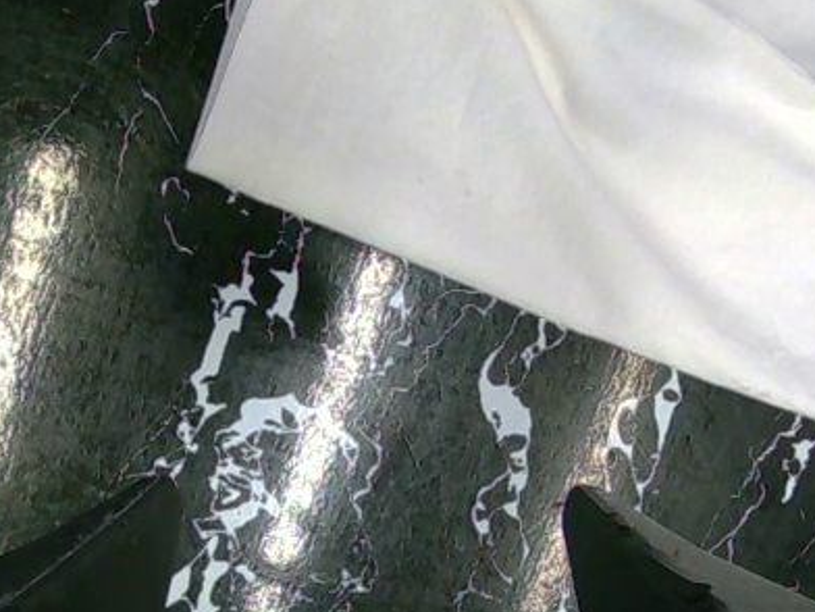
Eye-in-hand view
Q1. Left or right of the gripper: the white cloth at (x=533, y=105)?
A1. right

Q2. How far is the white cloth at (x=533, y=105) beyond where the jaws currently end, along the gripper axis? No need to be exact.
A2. 148 millimetres

